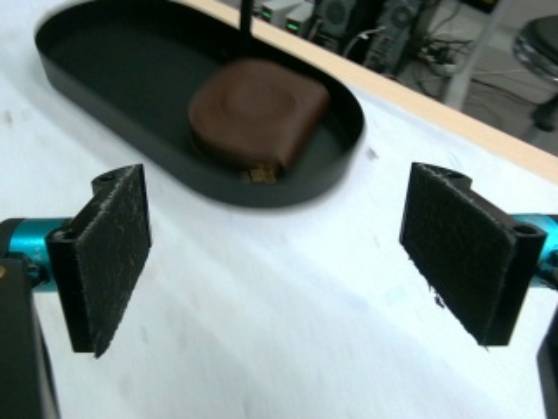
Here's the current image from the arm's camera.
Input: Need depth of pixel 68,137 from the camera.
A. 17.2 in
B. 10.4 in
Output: B
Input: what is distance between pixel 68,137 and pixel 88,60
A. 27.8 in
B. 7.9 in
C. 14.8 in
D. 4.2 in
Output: D
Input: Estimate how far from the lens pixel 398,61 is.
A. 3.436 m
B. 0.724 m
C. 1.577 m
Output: C
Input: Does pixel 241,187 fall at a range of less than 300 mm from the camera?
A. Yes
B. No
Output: A
